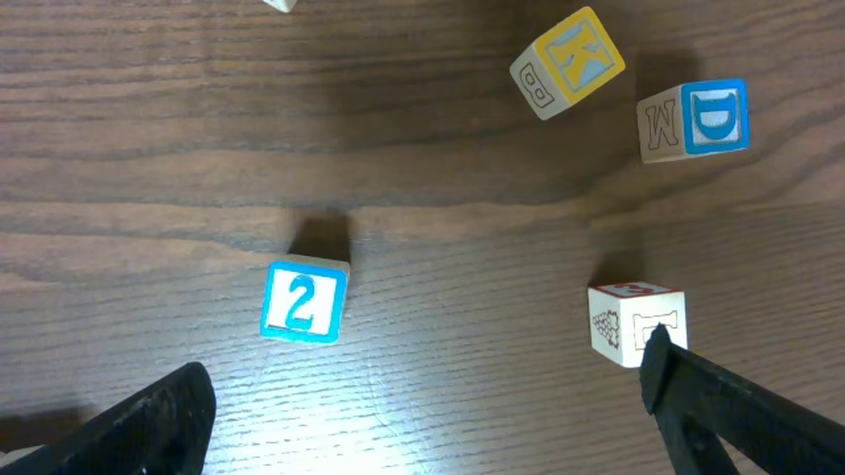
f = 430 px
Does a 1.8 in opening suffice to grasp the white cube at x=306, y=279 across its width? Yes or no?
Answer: Yes.
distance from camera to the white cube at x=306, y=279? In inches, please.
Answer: 6.4 in.
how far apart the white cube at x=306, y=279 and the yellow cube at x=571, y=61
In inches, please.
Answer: 5.3 in.
